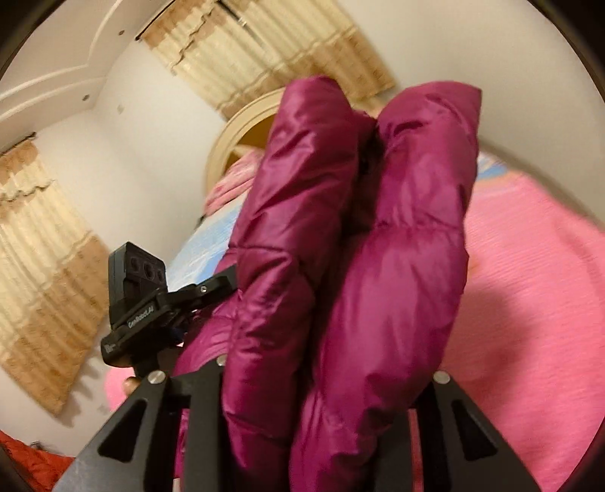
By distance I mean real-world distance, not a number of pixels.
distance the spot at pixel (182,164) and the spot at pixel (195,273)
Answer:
5.6 ft
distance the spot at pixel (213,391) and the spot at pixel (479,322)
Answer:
0.9 ft
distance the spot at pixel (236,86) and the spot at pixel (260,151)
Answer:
2.1 ft
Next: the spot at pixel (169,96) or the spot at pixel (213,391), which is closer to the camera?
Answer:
The spot at pixel (213,391)
